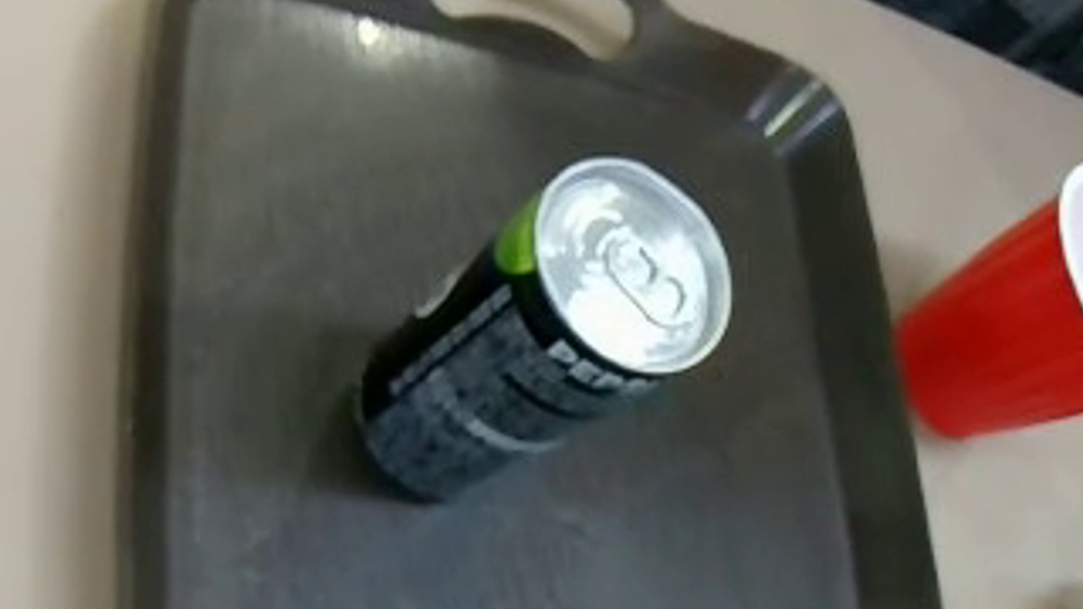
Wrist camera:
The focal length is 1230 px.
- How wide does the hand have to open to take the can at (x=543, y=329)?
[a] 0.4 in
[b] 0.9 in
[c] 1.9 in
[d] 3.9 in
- c
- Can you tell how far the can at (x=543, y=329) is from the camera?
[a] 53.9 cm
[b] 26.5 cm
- b
